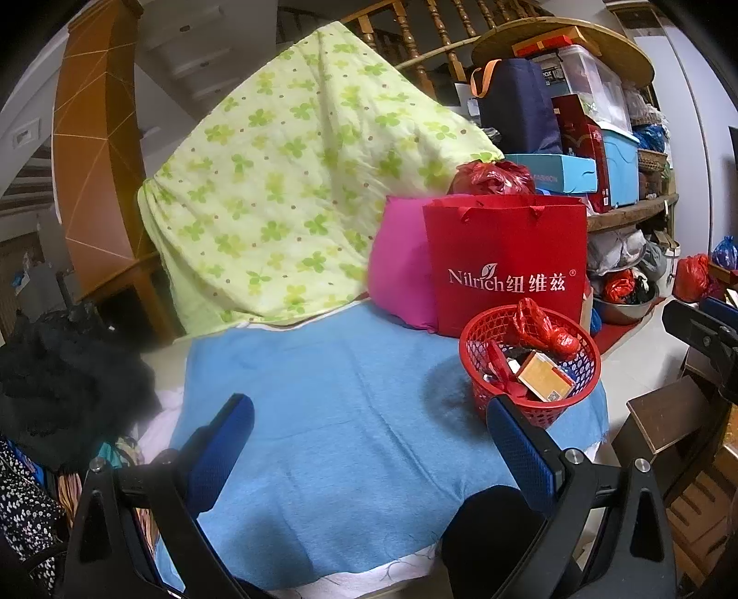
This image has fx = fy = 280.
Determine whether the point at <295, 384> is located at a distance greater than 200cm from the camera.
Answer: No
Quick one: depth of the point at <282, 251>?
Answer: 114.1cm
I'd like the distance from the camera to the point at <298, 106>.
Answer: 98.3cm
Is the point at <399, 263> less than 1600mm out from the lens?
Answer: Yes
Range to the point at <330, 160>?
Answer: 106.4cm
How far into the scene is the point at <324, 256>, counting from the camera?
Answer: 115.6cm
